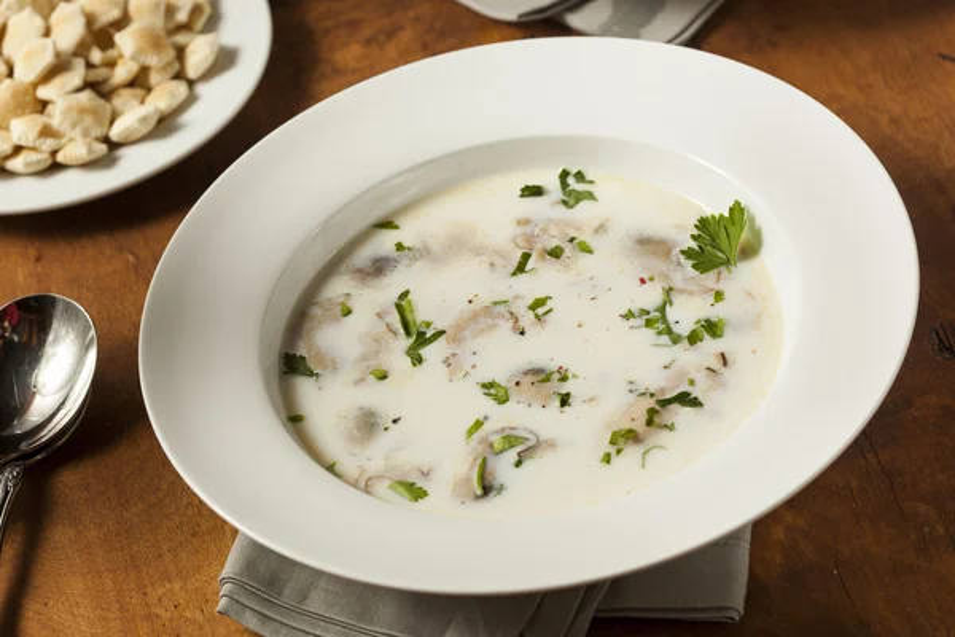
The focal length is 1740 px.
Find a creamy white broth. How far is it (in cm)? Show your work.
Position in the image: (526, 347)
Opposite edges: (282, 381), (779, 314)
Span in the image = √((779 - 282)² + (381 - 314)²) = 501 px
Actual span ≈ 17.3 cm
Distance from the camera = focal length · actual span / span in the image = 1740 · 17.3 / 501 = 60.1 cm
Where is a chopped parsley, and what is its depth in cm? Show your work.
Position in the image: (717, 239)
Opposite edges: (694, 268), (744, 207)
Span in the image = √((744 - 694)² + (268 - 207)²) = 79 px
Actual span ≈ 2.8 cm
Distance from the camera = focal length · actual span / span in the image = 1740 · 2.8 / 79 = 61.7 cm
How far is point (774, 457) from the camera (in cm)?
52.4
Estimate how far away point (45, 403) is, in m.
0.62
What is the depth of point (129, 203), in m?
0.72
